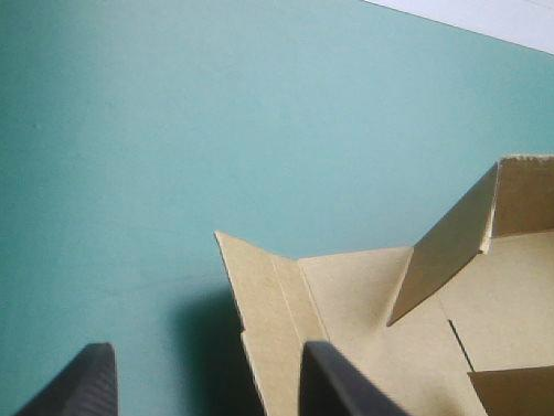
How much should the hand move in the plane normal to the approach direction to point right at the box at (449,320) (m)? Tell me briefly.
Go 0.162 m right and 0.110 m down.
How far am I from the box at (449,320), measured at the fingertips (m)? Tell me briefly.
Something like 0.295 m.
